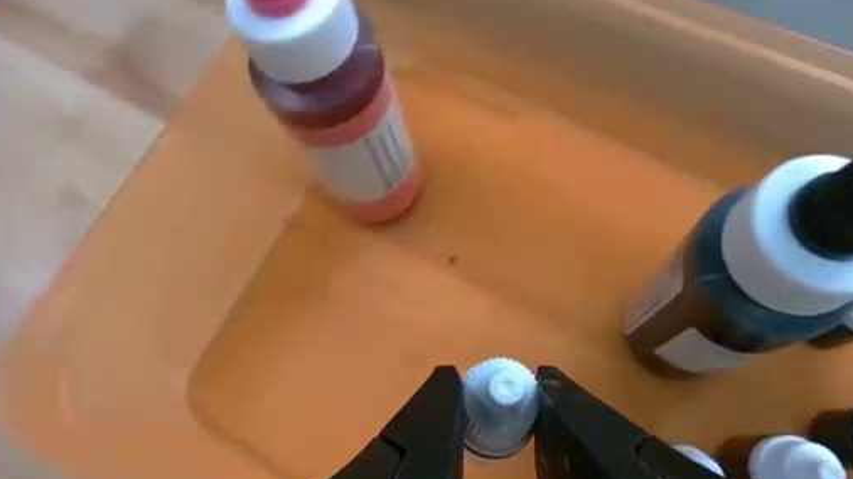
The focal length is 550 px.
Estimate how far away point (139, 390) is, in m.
0.20
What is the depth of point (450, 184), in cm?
20.7
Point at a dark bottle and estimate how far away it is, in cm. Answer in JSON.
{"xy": [777, 269], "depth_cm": 9.4}
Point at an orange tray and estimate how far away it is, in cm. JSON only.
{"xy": [118, 344], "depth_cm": 20.5}
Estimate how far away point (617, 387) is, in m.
0.18
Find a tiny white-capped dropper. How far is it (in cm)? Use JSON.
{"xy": [498, 400], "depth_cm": 9.7}
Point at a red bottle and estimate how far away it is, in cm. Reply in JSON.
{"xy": [327, 93], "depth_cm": 13.1}
